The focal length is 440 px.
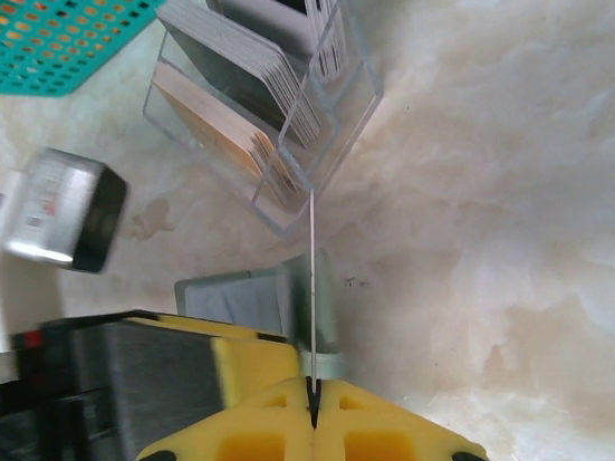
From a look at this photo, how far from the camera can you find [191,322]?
0.648 ft

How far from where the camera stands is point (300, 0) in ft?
0.573

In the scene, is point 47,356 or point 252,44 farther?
point 252,44

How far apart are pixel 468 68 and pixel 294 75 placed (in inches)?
3.30

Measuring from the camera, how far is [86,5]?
0.928ft

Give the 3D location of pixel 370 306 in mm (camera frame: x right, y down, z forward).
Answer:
(31, 38, 220)

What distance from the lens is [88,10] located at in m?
0.289

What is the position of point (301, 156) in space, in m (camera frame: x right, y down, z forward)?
(-0.003, -0.039, 0.232)

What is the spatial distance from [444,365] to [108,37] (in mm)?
318

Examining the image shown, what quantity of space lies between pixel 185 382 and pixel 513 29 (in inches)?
7.84

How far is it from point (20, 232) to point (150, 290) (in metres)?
0.158

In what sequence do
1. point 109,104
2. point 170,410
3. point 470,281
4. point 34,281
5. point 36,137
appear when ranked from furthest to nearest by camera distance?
point 36,137, point 109,104, point 470,281, point 34,281, point 170,410

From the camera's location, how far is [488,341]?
189 mm

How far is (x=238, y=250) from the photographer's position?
0.267 m

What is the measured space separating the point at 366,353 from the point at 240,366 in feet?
0.296

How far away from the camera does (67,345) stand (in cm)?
14.6

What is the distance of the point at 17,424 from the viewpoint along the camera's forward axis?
0.125 metres

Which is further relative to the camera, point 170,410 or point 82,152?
point 82,152

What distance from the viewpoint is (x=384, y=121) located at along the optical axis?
0.225 metres

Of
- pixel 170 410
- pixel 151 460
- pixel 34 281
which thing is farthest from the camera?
pixel 34 281

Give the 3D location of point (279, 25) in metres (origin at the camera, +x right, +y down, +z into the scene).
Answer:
(-0.012, -0.090, 0.194)

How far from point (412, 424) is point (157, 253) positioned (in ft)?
0.869

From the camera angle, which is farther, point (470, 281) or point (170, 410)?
point (470, 281)
